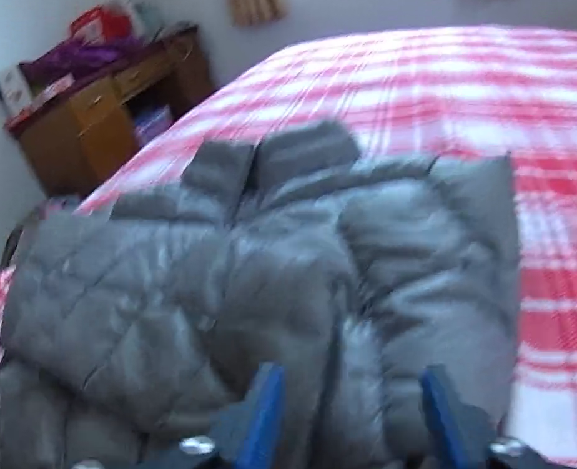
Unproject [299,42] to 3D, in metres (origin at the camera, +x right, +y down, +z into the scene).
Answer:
(0.029, -1.129, 2.049)

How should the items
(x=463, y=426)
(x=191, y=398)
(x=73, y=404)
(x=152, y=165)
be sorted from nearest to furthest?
(x=463, y=426)
(x=191, y=398)
(x=73, y=404)
(x=152, y=165)

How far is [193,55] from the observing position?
2128mm

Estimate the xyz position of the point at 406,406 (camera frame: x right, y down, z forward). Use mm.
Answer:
(50, 74, 148)

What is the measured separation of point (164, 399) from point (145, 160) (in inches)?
22.12

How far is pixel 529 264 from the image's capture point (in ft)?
0.739

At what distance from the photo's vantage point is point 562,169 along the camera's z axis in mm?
300

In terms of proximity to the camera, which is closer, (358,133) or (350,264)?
(350,264)

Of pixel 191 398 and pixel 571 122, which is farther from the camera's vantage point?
pixel 571 122

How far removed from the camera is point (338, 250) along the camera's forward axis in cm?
23.6

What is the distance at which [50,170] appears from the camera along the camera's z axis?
5.492 feet

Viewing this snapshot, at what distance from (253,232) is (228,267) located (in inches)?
3.56

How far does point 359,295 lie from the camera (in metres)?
0.213

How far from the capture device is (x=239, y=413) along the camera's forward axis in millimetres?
91

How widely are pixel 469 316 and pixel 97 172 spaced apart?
1742 mm

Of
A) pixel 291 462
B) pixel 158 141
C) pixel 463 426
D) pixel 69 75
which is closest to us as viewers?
pixel 463 426

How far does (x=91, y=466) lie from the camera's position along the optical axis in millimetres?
66

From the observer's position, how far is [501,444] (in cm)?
6.5

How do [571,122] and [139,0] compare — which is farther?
[139,0]

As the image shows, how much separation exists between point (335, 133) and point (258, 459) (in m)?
0.352

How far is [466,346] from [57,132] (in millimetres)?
1833

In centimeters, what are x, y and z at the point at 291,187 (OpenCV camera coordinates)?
(0.2, -4.3, 34.4)

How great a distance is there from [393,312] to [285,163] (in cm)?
22.7
